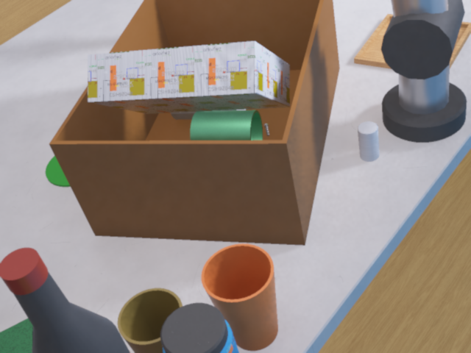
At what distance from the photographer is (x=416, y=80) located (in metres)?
0.870

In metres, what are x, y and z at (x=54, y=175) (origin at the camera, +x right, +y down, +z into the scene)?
(-0.288, -0.002, 1.017)

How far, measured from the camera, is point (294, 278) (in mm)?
778

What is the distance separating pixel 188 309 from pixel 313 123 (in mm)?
364

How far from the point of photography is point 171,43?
44.43 inches

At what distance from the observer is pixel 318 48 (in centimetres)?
88.6

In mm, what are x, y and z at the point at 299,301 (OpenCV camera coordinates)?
(76, 147, 752)

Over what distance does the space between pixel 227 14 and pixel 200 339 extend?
0.646 meters

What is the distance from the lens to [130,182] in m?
0.805

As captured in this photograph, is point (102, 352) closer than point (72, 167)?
Yes

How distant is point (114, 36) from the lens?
52.68 inches

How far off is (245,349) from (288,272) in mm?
117

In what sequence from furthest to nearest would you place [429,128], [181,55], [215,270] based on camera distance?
[429,128] → [181,55] → [215,270]

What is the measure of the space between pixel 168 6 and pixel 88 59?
317 millimetres

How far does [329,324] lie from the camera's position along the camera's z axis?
0.728 metres

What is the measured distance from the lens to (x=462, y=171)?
170.1cm

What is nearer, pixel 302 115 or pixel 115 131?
pixel 302 115
